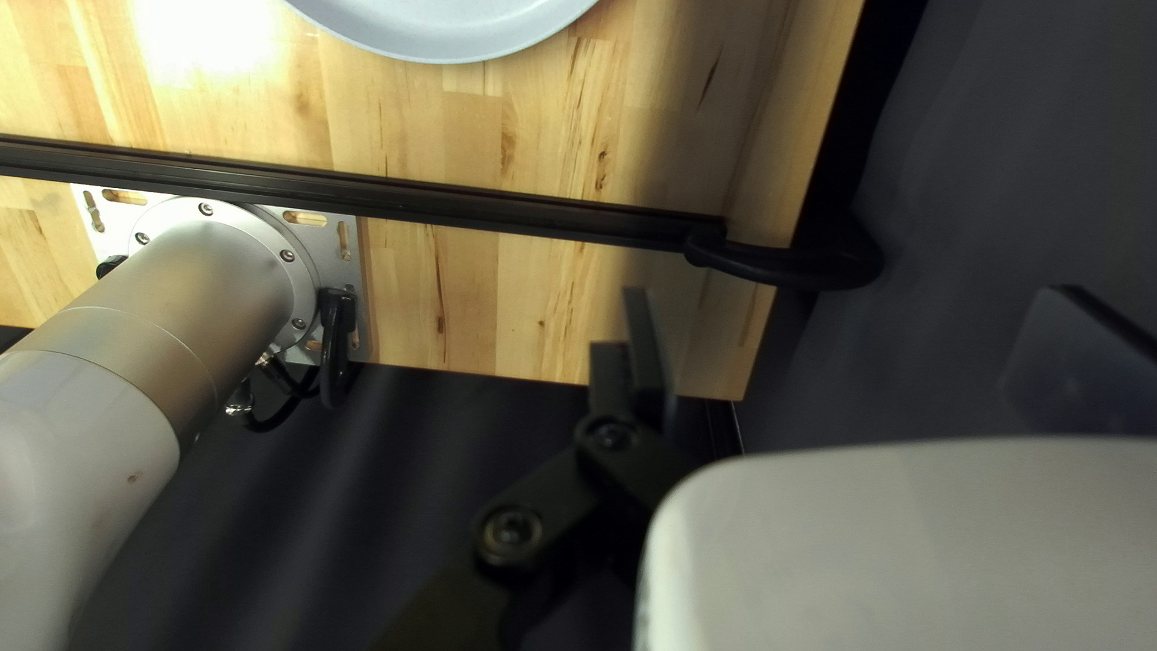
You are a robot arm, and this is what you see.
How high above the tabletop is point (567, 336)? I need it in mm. 0mm
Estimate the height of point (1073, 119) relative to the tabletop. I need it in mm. 52mm
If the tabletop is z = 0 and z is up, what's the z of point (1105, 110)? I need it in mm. 66mm
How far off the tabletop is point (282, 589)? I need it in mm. 82mm
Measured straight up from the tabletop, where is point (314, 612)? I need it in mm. 97mm
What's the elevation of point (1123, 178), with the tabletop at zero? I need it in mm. 95mm
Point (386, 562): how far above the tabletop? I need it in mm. 52mm
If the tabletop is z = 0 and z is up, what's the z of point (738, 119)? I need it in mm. 0mm
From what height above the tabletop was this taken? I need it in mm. 381mm
